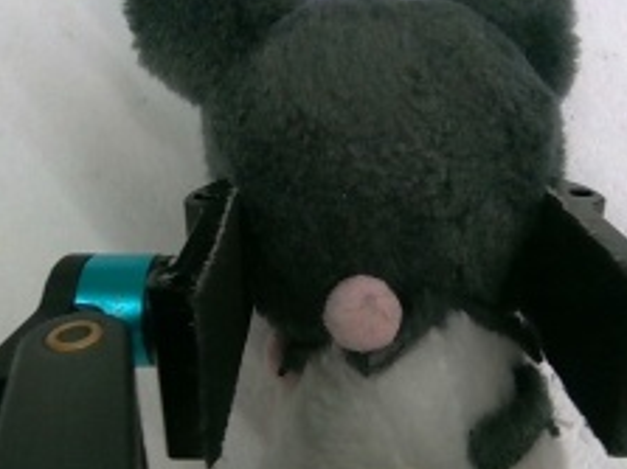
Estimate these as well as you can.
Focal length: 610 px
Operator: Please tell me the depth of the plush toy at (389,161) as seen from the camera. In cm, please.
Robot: 7.4 cm.
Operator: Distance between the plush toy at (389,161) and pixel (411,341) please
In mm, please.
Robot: 22 mm.
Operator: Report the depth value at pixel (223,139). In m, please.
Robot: 0.084 m.
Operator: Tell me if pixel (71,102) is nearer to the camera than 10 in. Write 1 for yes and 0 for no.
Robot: 1
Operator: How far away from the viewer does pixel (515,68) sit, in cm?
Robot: 8.0 cm.
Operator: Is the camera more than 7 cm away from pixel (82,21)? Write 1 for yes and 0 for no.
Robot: 1
